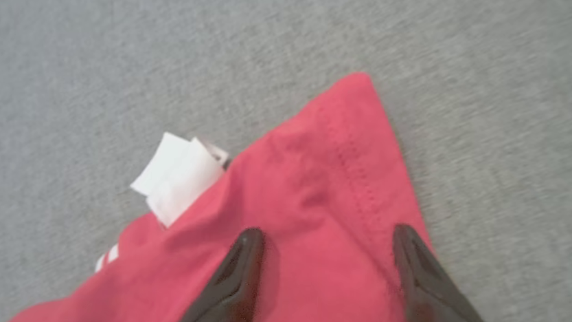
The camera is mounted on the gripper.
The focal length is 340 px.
Measured from the camera, the farther of point x=566, y=312 and point x=47, y=291 is point x=47, y=291.
Looking through the camera, the white label near x=180, y=177 is about 0.119 metres away.
In this photo, of point x=41, y=287 and point x=523, y=251, the more distant one is point x=41, y=287.
The picture puts point x=461, y=270 at a depth of 0.095 metres.
Measured from the camera, point x=416, y=100 is 0.113 metres away.
The picture puts point x=290, y=244 at a depth of 0.106 metres.
